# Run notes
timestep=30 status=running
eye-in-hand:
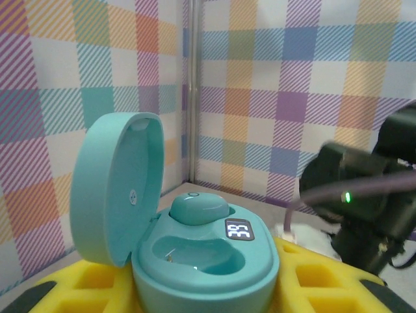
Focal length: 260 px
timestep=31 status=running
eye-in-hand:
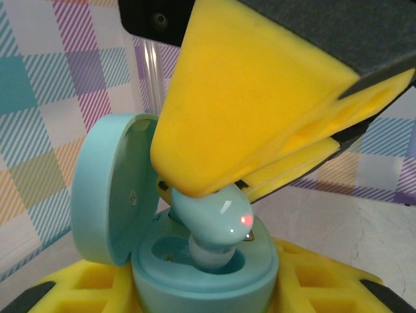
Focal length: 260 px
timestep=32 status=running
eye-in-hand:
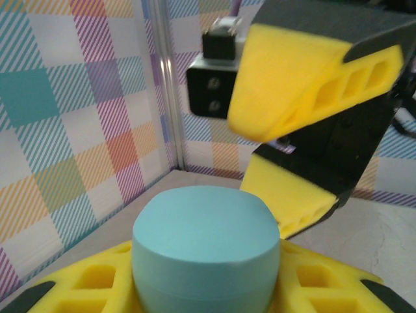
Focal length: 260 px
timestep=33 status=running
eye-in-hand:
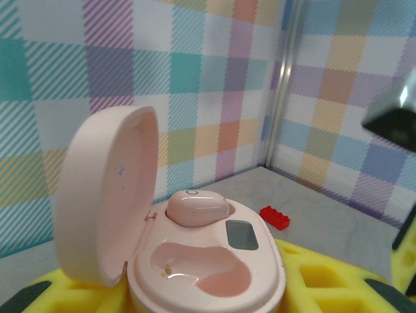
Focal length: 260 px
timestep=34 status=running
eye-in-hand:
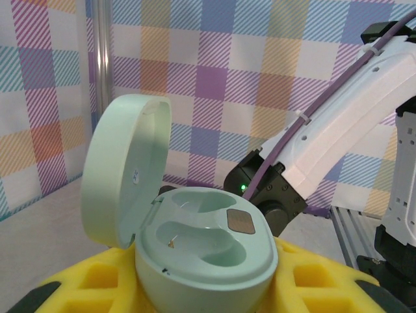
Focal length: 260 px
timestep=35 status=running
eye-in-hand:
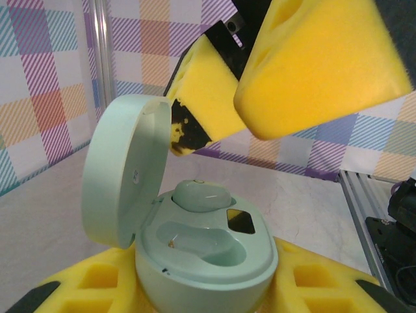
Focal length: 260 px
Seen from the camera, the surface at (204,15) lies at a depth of 0.658 m.
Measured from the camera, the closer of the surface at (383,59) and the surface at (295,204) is the surface at (383,59).
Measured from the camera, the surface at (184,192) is 0.086 m away.
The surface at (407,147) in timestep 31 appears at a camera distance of 0.559 m.
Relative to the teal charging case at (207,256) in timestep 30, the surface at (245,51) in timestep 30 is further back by 0.730 m.
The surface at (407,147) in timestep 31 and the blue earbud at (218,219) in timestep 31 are 0.674 m apart.
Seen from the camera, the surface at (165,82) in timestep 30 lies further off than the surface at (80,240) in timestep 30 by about 0.735 m.
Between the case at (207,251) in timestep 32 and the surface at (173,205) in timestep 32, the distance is 0.019 m.
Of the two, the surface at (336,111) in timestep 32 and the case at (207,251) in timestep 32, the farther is the surface at (336,111) in timestep 32.
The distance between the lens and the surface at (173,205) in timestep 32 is 0.068 m.
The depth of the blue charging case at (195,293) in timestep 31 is 0.051 m.
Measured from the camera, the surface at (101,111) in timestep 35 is 0.828 m away.
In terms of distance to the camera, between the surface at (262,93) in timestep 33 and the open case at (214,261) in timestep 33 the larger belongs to the surface at (262,93) in timestep 33.
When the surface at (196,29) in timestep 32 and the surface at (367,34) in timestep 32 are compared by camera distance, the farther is the surface at (196,29) in timestep 32.
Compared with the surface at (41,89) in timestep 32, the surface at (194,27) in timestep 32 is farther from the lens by 0.213 m.
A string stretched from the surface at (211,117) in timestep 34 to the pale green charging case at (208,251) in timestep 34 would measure 0.696 m.
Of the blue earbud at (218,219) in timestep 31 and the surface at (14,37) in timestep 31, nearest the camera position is the blue earbud at (218,219) in timestep 31.
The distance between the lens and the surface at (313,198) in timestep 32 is 0.140 m.
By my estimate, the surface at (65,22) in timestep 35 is 0.628 m from the camera.
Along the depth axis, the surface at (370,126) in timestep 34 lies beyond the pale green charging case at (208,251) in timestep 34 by 0.175 m.
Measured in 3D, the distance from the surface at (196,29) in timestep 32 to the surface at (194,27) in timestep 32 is 0.006 m.
